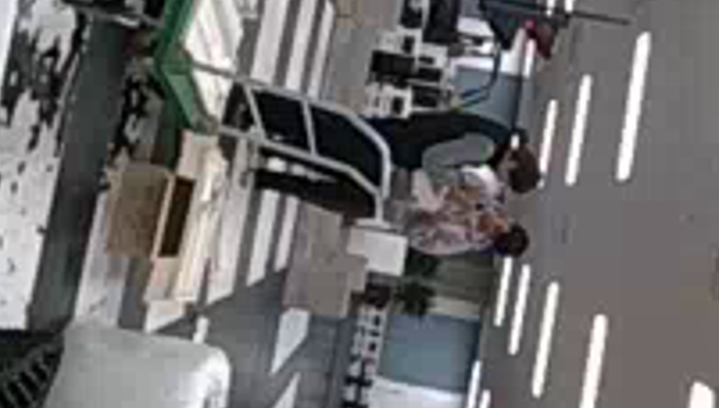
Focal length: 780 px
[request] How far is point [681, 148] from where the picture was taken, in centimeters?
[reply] 532.0 centimeters
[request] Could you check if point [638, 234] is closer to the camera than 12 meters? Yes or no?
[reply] yes
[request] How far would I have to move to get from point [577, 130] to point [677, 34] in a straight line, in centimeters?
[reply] 322.9 centimeters
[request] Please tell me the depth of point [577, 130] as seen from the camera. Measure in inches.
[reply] 353.5 inches
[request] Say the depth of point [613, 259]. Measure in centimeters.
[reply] 664.3 centimeters
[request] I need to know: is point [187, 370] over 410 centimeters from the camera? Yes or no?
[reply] no
